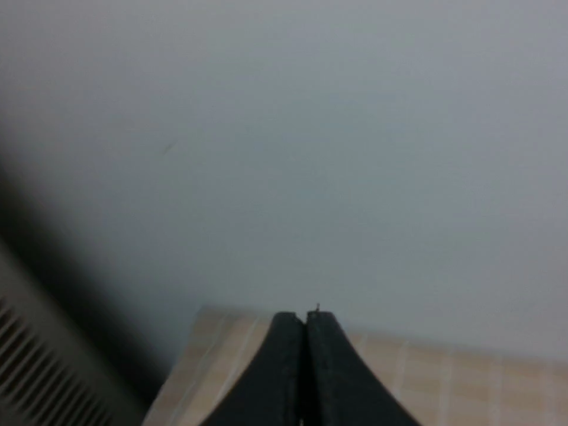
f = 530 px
<question>Is the point at x=296, y=302 or is the point at x=153, y=19 the farther one from the camera?</question>
<answer>The point at x=296, y=302 is the more distant one.</answer>
<question>So how far away from us is the point at x=449, y=367 in this picture (mm)?</question>
<answer>It's roughly 585 mm from the lens.</answer>
<question>Of the point at x=448, y=90 and the point at x=322, y=248, which is a longer way from the camera?</question>
<answer>The farther one is the point at x=322, y=248.</answer>
<question>what is distance between the point at x=322, y=248 and the point at x=494, y=323
Use mm.</question>
<answer>It comes to 176 mm.</answer>
<question>The point at x=471, y=112 further away than the point at x=494, y=323?</question>
<answer>no</answer>
